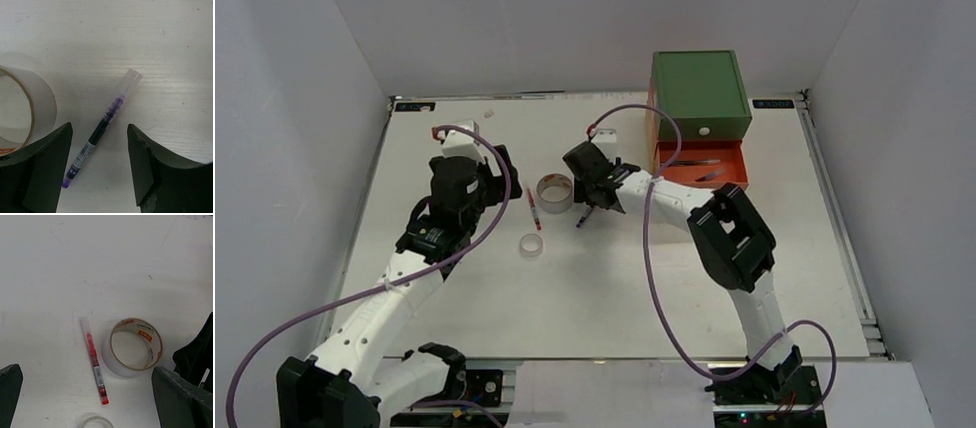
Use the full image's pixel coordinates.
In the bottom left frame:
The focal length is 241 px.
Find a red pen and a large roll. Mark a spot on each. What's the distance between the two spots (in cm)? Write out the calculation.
Red pen: pixel (94, 361), depth ≈ 36.8 cm
Large roll: pixel (134, 347), depth ≈ 39.8 cm
Difference in the image plane ≈ 6.9 cm
Depth difference = 39.8 - 36.8 = 3.0 cm
Straight-line distance = √(difference in the image plane² + depth difference²) = √(6.9² + 3.0²) = 7.5 cm
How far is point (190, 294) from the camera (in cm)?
45.7
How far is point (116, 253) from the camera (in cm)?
45.4
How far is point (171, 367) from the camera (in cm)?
40.0
